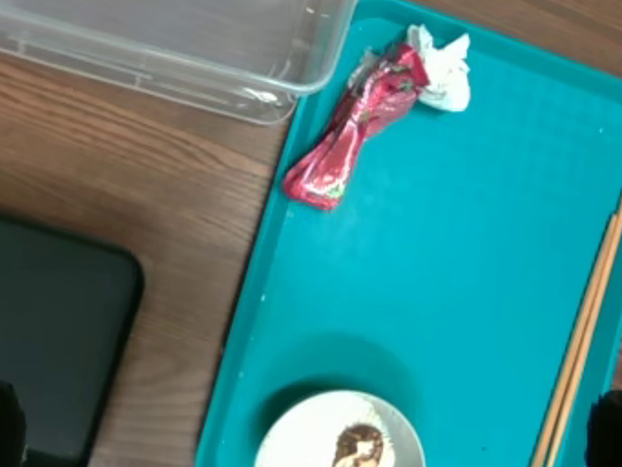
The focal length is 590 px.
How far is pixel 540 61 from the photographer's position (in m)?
0.472

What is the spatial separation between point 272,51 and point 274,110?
0.046 m

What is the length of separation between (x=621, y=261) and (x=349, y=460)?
275 mm

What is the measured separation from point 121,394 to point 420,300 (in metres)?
0.235

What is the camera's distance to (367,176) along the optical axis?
0.460 meters

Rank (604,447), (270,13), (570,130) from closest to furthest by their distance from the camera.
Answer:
(604,447), (270,13), (570,130)

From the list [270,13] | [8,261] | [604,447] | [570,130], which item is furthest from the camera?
[570,130]

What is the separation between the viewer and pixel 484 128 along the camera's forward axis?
18.73 inches

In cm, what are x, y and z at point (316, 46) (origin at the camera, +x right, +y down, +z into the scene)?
(0.4, -12.8, 39.9)

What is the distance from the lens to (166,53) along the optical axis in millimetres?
336

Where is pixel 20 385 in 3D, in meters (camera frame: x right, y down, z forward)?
(-0.205, 0.107, 0.420)

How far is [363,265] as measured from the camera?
461 mm

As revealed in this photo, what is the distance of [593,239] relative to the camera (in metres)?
0.494

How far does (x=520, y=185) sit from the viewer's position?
0.482 m

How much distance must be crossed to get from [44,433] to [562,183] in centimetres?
44.1

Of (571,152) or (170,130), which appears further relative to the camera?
(571,152)

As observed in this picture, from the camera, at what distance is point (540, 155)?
0.485 m

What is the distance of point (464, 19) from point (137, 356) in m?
0.367

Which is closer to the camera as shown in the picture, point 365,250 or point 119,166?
point 119,166

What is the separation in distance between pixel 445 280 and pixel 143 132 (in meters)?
0.259

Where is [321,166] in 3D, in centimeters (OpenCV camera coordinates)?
(0.8, -4.8, 42.7)

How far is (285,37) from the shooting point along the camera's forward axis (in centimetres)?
45.1

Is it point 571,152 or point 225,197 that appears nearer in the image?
point 225,197
